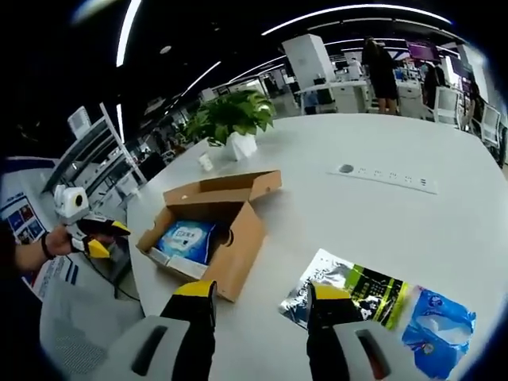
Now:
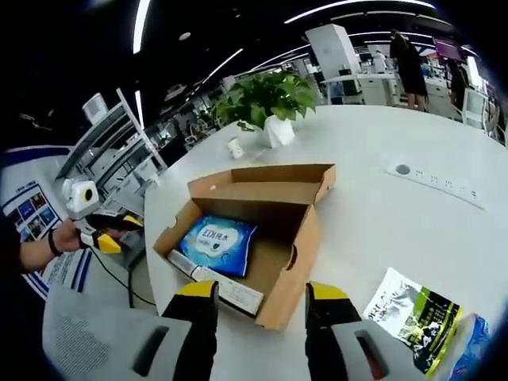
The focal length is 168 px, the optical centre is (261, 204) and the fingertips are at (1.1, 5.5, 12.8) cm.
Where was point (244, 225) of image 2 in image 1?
[206, 225]
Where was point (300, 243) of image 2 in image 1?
[236, 229]
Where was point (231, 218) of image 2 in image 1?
[197, 220]
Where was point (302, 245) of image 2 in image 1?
[237, 230]
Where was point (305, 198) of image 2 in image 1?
[243, 197]
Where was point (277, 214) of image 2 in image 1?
[229, 213]
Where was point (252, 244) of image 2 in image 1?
[212, 238]
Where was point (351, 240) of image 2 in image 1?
[290, 229]
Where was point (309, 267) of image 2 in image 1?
[251, 251]
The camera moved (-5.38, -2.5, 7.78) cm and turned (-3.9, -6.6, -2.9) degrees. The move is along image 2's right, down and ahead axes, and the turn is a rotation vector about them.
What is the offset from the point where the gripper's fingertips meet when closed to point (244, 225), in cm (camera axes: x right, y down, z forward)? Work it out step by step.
Same point in image 1: (206, 225)
Lens distortion: too large to triangulate
Depth ≈ 32.5 cm
Right of the camera ≈ -3.2 cm
Down from the camera ≈ 4.2 cm
Offset = (right, down, depth) − fingertips = (-3.2, 4.2, 32.5) − (1.1, 5.5, 12.8) = (-4.3, -1.3, 19.7) cm
Between the fingers? no
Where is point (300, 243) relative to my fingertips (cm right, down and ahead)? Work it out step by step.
Same point in image 1: (236, 229)
Lens distortion: small
Without the rotation = (236, 229) rotated by (3.9, 6.6, 2.9) degrees = (255, 216)
Parallax in x = 255 − 300 = -45 px
Pixels from centre = 255 − 261 = -6 px
Depth = (focal length × move right − pixels from centre × move ahead) ÷ parallax = (168 × (-5.38) − (-6) × 7.78) ÷ (-45) = (-903.84 − (-46.68)) ÷ (-45) = -857.16 ÷ (-45) = 19.0 cm
Right of the camera ≈ 4.6 cm
Down from the camera ≈ 4.6 cm
Offset = (right, down, depth) − fingertips = (4.6, 4.6, 19.0) − (1.1, 5.5, 12.8) = (3.5, -0.9, 6.2) cm
Between the fingers? no
